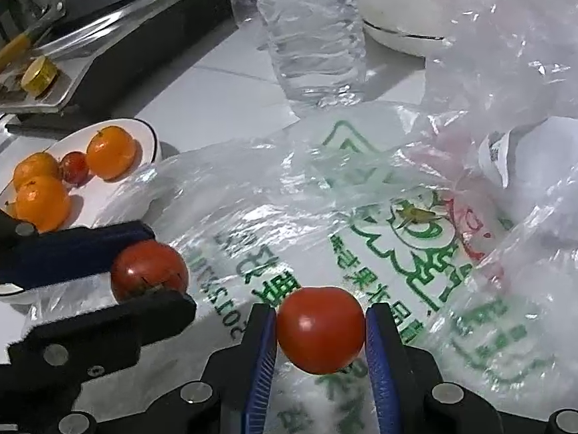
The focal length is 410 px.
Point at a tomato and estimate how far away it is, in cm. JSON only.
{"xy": [319, 323], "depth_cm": 11.7}
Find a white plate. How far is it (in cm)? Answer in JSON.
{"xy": [92, 195], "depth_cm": 28.3}
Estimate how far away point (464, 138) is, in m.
0.170
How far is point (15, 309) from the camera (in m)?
0.226
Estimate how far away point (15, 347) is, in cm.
8.5
